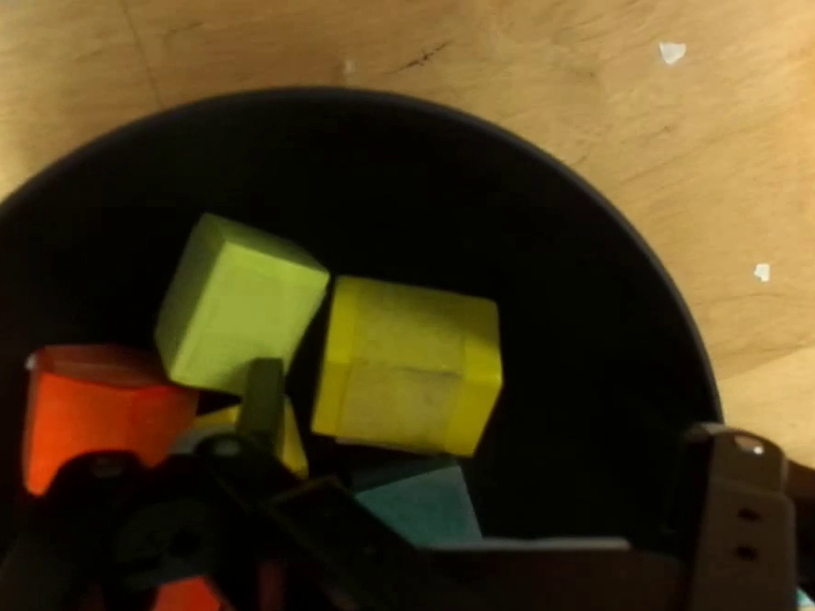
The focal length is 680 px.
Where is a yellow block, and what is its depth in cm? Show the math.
Position in the image: (408, 391)
Edge pixels: (324, 353), (501, 383)
Size in the image = √((501 − 324)² + (383 − 353)²) = 180 px
Physical size ≈ 4.0 cm
Depth = focal length × physical size ÷ size in the image = 680 × 4.0 ÷ 180 = 15.1 cm
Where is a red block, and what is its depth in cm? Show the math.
Position in the image: (107, 405)
Edge pixels: (26, 419), (192, 419)
Size in the image = 192 − 26 = 166 px
Physical size ≈ 3.5 cm
Depth = focal length × physical size ÷ size in the image = 680 × 3.5 ÷ 166 = 14.3 cm
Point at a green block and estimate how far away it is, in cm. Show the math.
Position in the image: (243, 299)
Edge pixels: (169, 286), (300, 338)
Size in the image = √((300 − 169)² + (338 − 286)²) = 141 px
Physical size ≈ 3.2 cm
Depth = focal length × physical size ÷ size in the image = 680 × 3.2 ÷ 141 = 15.4 cm
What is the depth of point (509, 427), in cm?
18.7
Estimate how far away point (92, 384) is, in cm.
14.3
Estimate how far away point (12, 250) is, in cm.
12.8
